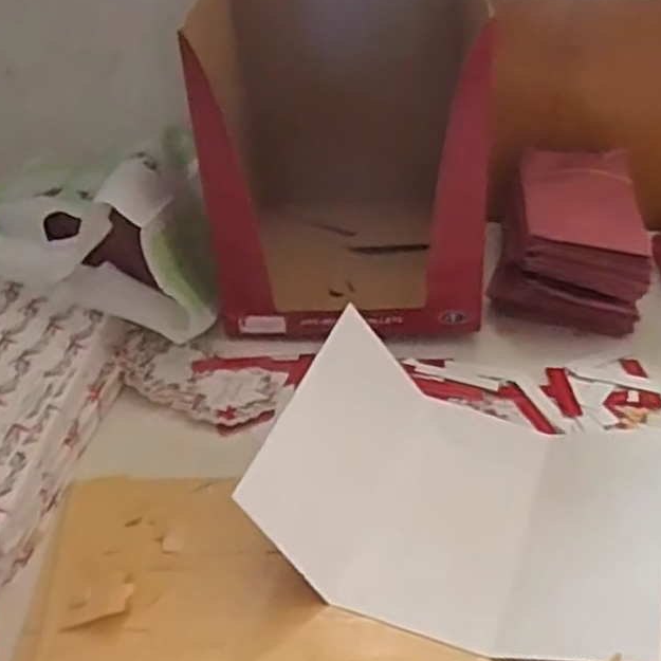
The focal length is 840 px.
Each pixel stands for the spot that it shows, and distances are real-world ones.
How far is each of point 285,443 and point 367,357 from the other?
0.096 metres

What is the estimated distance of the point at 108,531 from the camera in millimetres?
497

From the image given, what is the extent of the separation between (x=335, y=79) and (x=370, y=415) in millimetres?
395

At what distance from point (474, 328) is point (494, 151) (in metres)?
0.207

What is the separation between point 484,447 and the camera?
536 millimetres

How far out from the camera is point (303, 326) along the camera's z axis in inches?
25.79

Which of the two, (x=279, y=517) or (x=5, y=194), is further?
(x=5, y=194)

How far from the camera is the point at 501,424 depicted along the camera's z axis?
556 millimetres

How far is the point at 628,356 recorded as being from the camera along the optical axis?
652 mm

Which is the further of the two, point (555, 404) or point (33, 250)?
point (33, 250)

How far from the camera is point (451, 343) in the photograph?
652 millimetres

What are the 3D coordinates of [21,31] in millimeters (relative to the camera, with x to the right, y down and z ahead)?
(-318, -309, 858)

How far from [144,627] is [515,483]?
23.5 centimetres

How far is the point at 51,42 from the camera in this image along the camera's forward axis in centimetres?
84.9

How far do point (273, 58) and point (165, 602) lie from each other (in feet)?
1.716

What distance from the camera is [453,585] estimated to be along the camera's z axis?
468 millimetres

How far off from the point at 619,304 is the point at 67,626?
0.458 meters

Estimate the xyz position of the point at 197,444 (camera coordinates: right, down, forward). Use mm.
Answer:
(-90, 77, 567)

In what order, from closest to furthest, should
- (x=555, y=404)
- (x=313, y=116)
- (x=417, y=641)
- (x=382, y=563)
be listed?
(x=417, y=641), (x=382, y=563), (x=555, y=404), (x=313, y=116)

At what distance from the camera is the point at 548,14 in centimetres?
73.2

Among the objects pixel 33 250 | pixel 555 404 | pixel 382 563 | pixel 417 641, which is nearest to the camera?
pixel 417 641

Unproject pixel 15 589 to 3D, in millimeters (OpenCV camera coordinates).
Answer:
(-178, 147, 476)

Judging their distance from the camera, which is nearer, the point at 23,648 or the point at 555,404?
the point at 23,648
